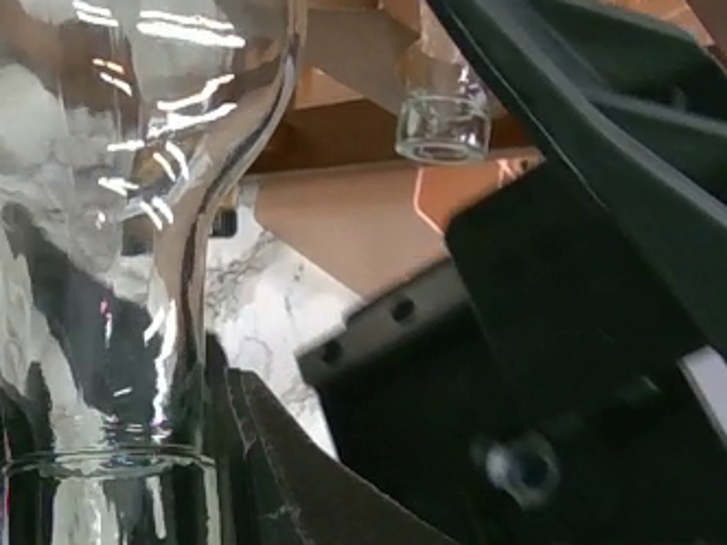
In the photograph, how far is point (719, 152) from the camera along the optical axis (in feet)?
0.556

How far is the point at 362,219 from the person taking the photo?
454mm

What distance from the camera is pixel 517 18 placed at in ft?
0.466

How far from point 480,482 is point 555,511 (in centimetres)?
1.5

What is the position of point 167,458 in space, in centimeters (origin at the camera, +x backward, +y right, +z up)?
(-11.8, -2.5, -2.4)

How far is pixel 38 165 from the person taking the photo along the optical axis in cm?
11.3

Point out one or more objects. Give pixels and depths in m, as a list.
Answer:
- wine bottle (88, 62): 0.113 m

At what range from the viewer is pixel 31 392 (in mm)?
116

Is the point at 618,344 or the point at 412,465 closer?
the point at 618,344

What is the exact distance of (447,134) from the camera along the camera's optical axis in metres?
0.320

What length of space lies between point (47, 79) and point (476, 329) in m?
0.117

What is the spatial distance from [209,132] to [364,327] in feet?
0.339

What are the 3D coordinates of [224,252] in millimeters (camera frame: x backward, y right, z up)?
(-456, -68, 10)

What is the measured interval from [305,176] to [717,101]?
30.0 centimetres

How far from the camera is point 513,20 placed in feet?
0.451

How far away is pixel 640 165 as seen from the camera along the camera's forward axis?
0.467 feet

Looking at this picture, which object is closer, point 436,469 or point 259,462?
point 259,462

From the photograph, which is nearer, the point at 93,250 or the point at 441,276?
the point at 93,250
